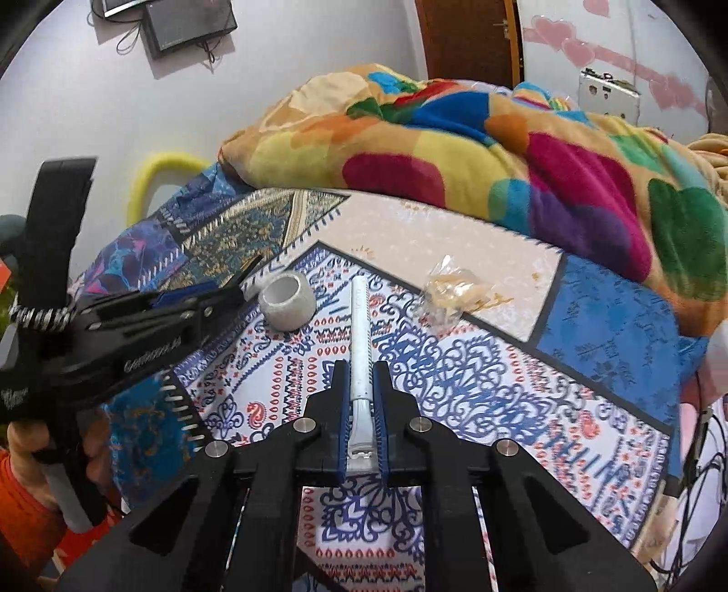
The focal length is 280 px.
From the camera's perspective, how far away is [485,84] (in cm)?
70.1

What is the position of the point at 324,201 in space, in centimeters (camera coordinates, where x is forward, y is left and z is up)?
(30.7, 3.5, 11.4)

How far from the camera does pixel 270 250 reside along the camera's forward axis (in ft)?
0.88

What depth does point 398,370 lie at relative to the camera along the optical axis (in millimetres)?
159

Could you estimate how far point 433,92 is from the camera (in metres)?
0.39

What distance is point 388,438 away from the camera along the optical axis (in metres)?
0.07

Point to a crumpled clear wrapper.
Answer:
[455,292]

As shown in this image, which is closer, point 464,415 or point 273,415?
point 464,415

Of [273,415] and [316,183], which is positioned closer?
[273,415]

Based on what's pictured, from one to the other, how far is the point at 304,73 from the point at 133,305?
1.64m

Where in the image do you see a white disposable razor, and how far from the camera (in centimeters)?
(361, 345), 13.4 centimeters

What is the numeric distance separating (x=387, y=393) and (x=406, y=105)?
0.52 m

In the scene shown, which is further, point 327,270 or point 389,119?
point 389,119

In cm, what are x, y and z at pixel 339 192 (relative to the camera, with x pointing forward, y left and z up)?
(30.9, 1.8, 12.6)

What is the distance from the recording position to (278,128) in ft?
1.49

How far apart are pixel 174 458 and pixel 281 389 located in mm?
98

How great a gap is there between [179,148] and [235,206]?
916 millimetres

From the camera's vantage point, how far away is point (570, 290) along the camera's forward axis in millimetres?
161

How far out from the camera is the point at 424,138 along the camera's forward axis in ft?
0.97
